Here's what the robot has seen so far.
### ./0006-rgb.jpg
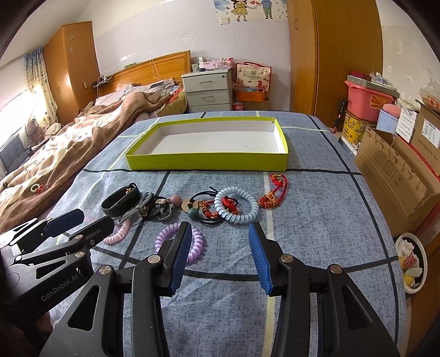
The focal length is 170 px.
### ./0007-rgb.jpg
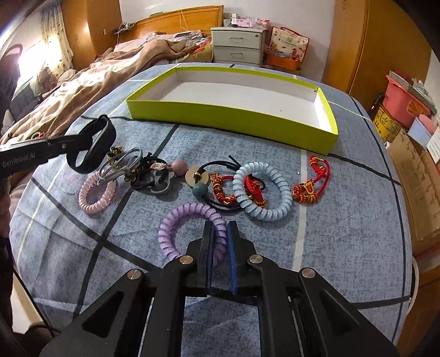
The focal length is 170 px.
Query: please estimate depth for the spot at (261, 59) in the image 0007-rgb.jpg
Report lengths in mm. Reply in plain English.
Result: It's 1079 mm away.
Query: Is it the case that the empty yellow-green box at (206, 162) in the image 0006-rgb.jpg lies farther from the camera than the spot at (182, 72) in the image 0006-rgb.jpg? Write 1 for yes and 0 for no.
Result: 0
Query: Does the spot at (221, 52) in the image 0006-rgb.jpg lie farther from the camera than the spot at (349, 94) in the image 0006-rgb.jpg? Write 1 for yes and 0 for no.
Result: 1
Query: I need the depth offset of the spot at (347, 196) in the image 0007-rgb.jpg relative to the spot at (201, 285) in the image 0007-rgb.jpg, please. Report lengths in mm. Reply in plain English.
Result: The gap is 72 mm.
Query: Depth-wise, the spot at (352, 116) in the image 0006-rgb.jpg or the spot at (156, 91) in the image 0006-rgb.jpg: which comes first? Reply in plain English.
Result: I'd say the spot at (352, 116) in the image 0006-rgb.jpg.
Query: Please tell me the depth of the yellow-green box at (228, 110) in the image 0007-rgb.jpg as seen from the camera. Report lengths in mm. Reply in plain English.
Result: About 167 mm.
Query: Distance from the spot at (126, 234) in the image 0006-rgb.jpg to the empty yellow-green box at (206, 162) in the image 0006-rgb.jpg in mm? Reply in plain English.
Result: About 154 mm, straight-line.
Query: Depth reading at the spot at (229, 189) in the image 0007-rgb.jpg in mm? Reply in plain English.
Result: 147 mm, roughly.
